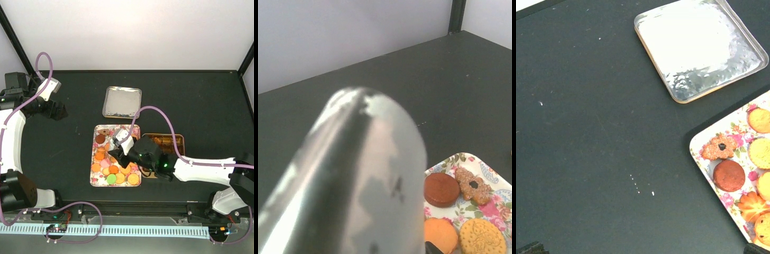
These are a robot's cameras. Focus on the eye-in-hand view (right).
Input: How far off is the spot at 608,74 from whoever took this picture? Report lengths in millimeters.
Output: Roughly 390 millimeters.
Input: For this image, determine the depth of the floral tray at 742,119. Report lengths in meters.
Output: Close to 0.363 meters.
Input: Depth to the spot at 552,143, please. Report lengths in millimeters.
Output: It's 352 millimeters away.
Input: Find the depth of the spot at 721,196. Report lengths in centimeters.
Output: Roughly 32.0 centimeters from the viewpoint.
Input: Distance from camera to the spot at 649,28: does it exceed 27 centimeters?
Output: yes
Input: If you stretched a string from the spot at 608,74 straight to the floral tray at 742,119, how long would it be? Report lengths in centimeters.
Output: My estimate is 22.9 centimeters.
